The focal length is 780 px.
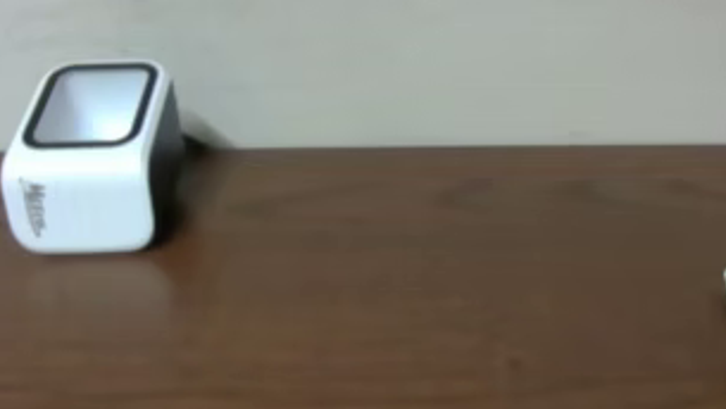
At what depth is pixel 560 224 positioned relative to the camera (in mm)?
500

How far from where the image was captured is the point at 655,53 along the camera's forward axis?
57.5 centimetres

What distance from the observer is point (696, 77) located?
581mm

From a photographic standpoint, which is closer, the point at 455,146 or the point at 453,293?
the point at 453,293

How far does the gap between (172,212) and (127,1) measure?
0.159 meters

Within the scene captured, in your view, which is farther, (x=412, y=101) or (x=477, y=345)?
(x=412, y=101)

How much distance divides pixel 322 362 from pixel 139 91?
22.8cm

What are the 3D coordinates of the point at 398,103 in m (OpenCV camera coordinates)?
(0.029, -0.077, 0.605)

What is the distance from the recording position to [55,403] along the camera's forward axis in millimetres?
378

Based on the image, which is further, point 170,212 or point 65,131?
point 170,212

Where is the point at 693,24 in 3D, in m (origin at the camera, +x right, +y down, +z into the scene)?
(0.248, -0.135, 0.564)

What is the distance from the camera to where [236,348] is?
0.407 m

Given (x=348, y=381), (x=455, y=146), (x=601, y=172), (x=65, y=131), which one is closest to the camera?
(x=348, y=381)

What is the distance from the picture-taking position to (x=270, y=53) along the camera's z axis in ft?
1.950

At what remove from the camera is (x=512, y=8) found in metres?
0.566

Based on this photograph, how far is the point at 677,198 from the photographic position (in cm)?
52.6

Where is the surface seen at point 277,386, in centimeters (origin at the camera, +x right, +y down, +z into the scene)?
(-4.1, 8.9, 37.8)

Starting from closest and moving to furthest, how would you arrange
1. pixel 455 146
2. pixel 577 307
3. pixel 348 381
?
1. pixel 348 381
2. pixel 577 307
3. pixel 455 146

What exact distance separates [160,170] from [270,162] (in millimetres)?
129

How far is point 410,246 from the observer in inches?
19.28

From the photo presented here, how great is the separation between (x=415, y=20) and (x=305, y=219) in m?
0.171

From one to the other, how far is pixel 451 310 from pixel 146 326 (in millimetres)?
165

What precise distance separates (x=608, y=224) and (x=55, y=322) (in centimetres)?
33.8
